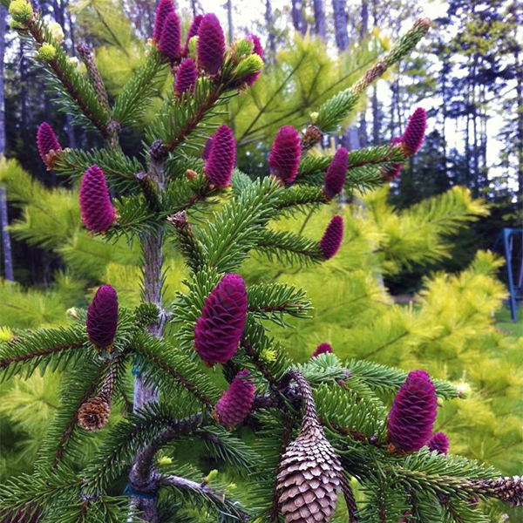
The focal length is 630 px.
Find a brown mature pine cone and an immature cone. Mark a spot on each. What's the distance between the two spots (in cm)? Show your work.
Brown mature pine cone: pixel (309, 470), depth: about 35.8 cm
Immature cone: pixel (221, 321), depth: about 37.0 cm
Difference across the image: about 9.7 cm
Depth difference = 37.0 - 35.8 = 1.2 cm
Straight-line distance = sqrt(difference across the image^2 + depth difference^2) = sqrt(9.7^2 + 1.2^2) = 9.8 cm
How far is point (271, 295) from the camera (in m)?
0.486
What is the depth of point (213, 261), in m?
0.477
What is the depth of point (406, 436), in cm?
37.6
